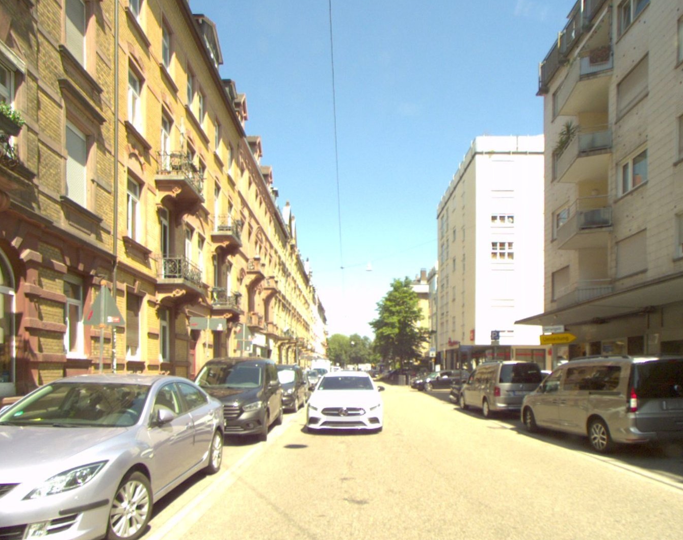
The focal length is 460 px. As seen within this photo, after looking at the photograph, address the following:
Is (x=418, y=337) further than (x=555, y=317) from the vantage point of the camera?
Yes

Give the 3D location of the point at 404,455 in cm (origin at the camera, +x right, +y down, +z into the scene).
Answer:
(118, 341, 808)

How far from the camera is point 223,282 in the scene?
81.3 ft

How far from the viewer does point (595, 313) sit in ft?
53.9

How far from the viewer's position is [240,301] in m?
24.2

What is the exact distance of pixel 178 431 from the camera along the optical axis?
510 cm

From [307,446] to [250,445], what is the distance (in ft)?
4.06

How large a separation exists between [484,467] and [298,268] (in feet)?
185

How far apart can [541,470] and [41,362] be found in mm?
10175

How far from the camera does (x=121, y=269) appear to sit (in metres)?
13.6

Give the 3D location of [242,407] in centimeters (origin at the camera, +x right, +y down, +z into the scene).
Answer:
(-189, 258, 848)

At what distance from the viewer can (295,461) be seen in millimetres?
7655

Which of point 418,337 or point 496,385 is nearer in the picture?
point 496,385

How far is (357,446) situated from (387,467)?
2.09 meters

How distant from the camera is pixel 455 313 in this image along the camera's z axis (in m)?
42.6

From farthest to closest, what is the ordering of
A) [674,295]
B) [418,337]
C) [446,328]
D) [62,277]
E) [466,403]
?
[418,337], [446,328], [466,403], [674,295], [62,277]

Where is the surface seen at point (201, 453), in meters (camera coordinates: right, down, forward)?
(-1.86, 2.40, 5.80)

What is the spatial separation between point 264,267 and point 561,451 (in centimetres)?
2586

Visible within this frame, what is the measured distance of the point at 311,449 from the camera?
344 inches

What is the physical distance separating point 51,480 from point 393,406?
16459 mm

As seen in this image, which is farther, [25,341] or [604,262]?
[604,262]

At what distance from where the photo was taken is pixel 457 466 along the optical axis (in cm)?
714

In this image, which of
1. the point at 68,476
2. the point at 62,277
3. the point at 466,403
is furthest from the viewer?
the point at 466,403
